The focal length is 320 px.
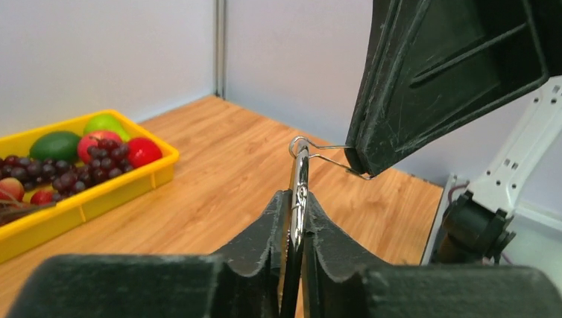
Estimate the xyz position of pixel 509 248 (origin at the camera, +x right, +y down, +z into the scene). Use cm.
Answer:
(43.3, 16.9, 58.3)

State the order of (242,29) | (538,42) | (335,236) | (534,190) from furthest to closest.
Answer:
(242,29)
(534,190)
(538,42)
(335,236)

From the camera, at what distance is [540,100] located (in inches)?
15.38

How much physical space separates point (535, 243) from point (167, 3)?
0.961 m

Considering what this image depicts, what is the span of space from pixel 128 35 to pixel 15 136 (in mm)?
306

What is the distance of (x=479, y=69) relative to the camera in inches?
4.88

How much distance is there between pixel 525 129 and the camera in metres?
0.402

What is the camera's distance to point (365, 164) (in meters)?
0.117

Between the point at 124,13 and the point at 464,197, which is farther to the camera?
the point at 124,13

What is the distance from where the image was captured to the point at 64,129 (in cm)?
66.1

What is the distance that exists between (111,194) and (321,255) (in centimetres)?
54.8

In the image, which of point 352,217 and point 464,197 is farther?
point 352,217

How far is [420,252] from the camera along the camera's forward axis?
0.557 m

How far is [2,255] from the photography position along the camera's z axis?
0.450 m

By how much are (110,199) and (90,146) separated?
4.30 inches

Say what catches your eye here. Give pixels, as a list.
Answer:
- keyring (300, 175)

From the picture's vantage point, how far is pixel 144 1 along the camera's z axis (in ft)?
2.420

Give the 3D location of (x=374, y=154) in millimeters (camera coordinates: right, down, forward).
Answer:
(34, -2, 116)
